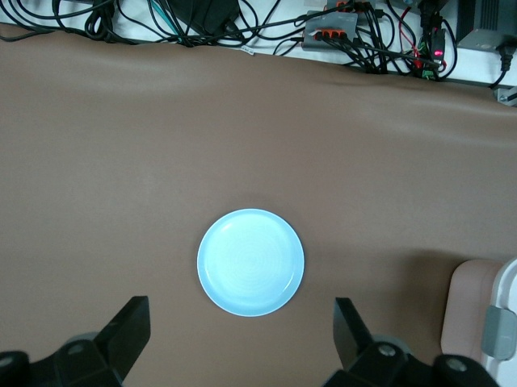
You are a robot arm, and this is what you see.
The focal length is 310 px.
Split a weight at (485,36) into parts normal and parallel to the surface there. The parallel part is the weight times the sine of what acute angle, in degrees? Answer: 88 deg.
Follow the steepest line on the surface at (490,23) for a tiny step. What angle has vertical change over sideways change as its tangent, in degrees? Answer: 1 deg.
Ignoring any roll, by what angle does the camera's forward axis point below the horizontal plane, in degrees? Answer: 84 deg.
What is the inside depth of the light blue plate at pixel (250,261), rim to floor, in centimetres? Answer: 1 cm.
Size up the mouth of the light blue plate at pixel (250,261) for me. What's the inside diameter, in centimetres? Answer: 17 cm.
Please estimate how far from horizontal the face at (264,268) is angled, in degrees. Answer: 1 deg.
